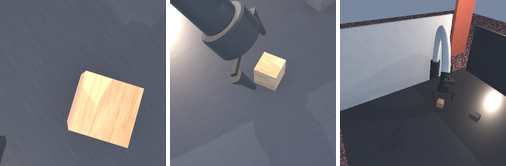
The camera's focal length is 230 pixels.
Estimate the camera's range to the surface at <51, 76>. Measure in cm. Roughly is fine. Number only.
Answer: 19
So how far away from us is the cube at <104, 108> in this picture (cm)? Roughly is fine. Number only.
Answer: 15
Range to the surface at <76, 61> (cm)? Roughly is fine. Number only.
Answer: 19
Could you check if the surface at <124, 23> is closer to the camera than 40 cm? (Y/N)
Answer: Y.
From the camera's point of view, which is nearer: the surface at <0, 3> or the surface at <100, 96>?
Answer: surface at <100, 96>
